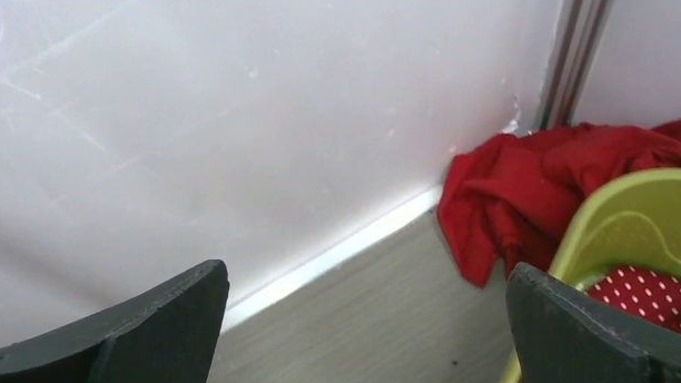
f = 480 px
So in this shot, is the red garment at (664, 300) right or left of the plain red cloth at (521, 183)?
A) right
B) left
A
In this photo, which way must the plain red cloth at (521, 183) travel vertically to reach the red garment at (664, 300): up or down?
A) down
B) up
A
